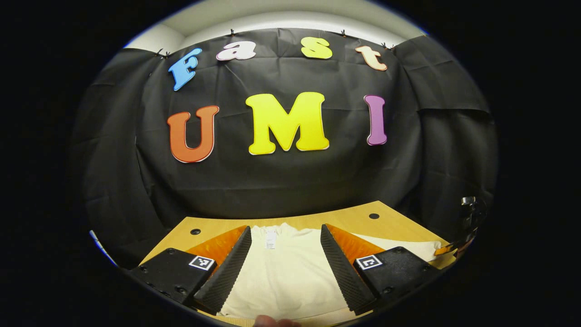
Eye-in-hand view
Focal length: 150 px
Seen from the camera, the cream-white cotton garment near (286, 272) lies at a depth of 11.0in.
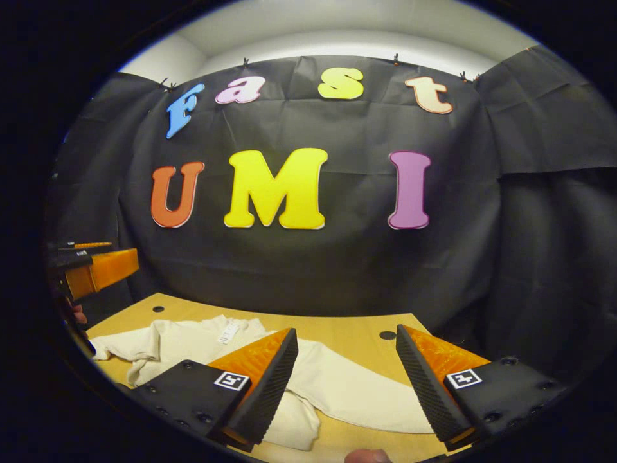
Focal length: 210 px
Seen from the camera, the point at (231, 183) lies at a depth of 27.5in.
